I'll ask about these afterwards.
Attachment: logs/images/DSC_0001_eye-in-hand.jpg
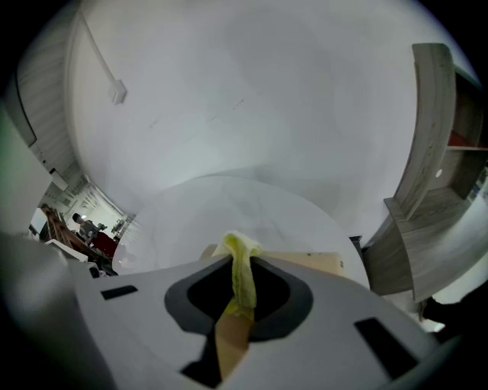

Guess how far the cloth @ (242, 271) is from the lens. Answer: about 8.7 centimetres
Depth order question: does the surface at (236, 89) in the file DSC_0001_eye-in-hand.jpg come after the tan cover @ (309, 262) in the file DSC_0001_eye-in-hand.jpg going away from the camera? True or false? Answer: true
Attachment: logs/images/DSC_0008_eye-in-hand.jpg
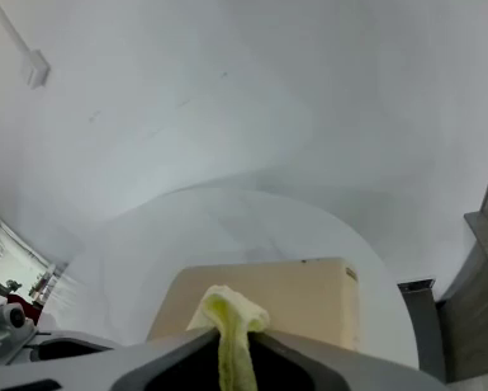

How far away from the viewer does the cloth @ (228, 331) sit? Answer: about 7.9 centimetres
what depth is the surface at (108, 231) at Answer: about 63.9 centimetres
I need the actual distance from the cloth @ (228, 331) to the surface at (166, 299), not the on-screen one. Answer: about 10.1 centimetres
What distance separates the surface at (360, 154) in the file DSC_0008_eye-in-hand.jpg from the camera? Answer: about 38.1 centimetres
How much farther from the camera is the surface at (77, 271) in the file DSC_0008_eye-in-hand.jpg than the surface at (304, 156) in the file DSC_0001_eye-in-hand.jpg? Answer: 19.6 centimetres
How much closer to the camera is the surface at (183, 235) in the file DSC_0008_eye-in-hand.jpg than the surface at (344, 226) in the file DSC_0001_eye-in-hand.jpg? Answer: 20.0 centimetres
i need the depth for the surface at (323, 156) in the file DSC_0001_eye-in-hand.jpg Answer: about 31.7 centimetres
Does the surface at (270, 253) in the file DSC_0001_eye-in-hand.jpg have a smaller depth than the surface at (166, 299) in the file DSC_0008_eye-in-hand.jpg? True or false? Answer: true
